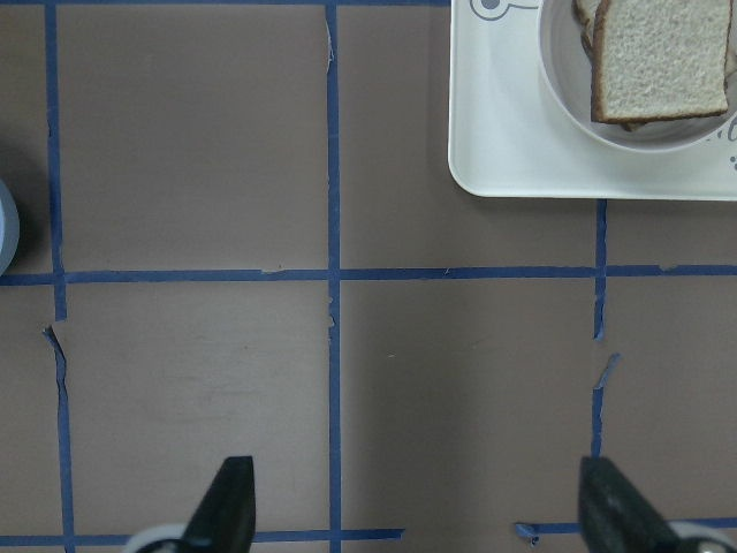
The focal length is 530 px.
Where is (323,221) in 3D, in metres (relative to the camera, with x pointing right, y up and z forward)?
(-0.043, 0.050, 0.472)

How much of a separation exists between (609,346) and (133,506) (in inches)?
17.81

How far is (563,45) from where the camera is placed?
474 mm

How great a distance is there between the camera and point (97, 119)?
461 mm

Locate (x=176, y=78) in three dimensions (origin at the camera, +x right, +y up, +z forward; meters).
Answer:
(-0.169, 0.173, 0.462)

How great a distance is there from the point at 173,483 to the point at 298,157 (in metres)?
0.312

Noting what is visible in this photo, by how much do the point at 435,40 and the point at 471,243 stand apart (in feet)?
0.593

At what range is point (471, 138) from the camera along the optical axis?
471 mm

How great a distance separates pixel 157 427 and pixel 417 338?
9.67 inches

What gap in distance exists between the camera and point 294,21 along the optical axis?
46.3 centimetres

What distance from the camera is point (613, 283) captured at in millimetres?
480

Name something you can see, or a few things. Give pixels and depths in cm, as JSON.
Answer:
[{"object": "bread", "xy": [658, 57], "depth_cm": 44.3}]

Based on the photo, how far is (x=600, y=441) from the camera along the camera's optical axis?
48.7cm

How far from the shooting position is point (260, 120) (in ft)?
1.530

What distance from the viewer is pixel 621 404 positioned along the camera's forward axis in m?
0.485
